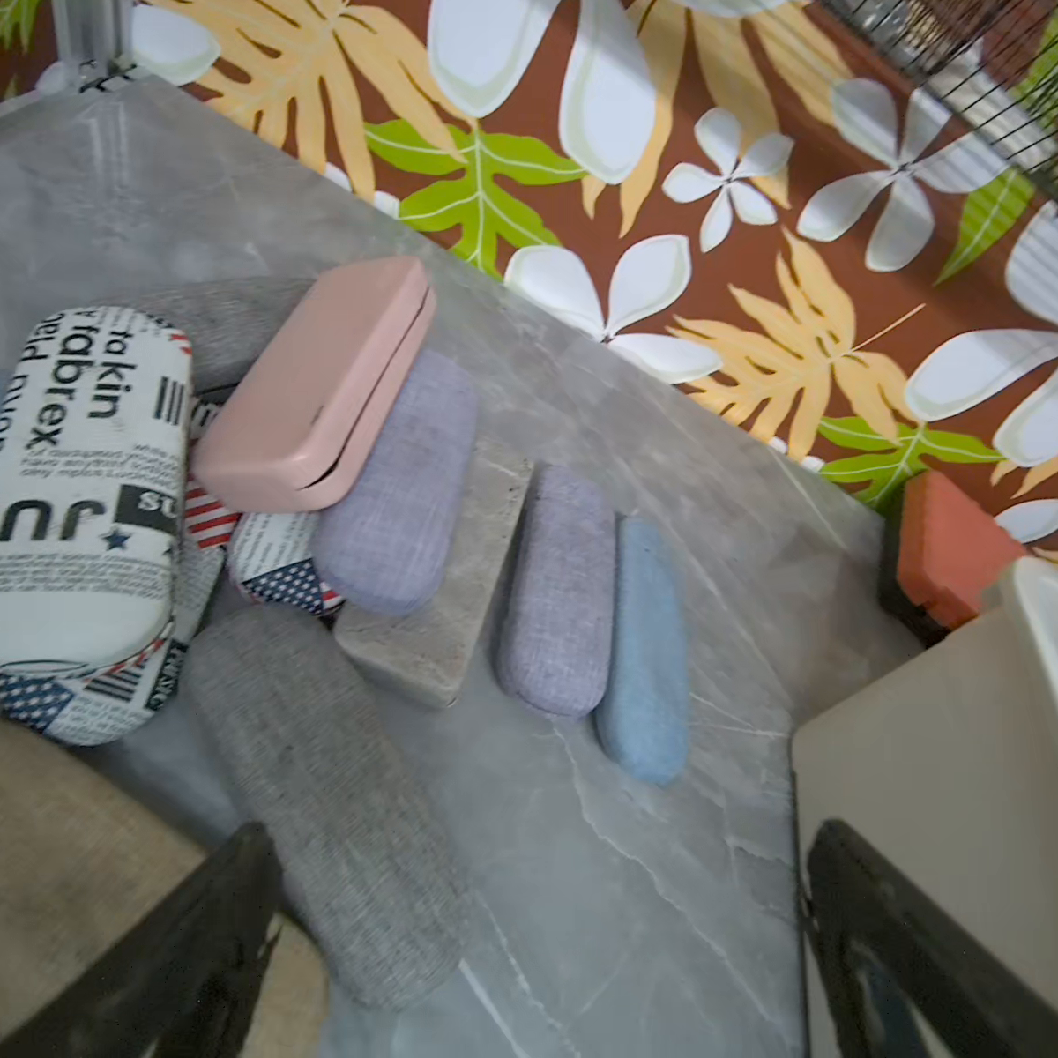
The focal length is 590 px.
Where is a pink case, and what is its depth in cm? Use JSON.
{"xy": [283, 450], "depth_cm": 24.9}
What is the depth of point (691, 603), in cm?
43.3
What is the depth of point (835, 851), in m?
0.089
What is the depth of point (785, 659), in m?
0.448
